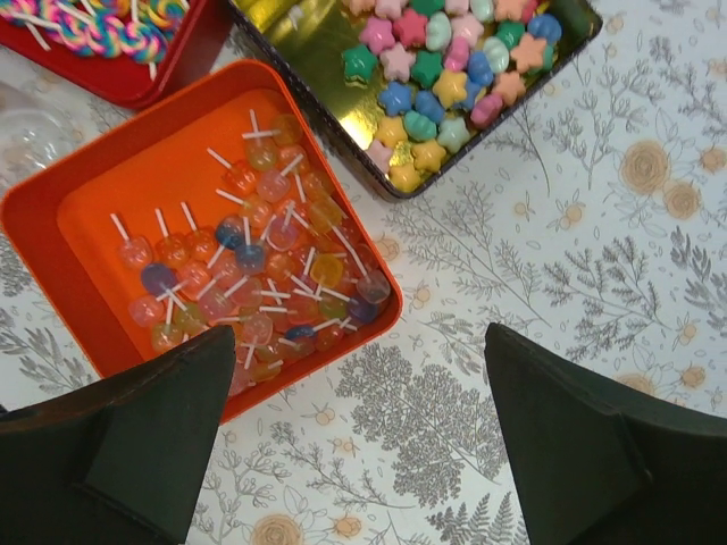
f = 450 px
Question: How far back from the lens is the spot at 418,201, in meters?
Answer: 0.328

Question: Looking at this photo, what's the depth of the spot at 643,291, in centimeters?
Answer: 34.9

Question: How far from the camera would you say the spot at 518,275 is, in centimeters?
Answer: 34.0

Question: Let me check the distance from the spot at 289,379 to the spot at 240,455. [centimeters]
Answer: 9.7

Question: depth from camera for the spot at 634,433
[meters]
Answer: 0.067

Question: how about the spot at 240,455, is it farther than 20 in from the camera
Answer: No.

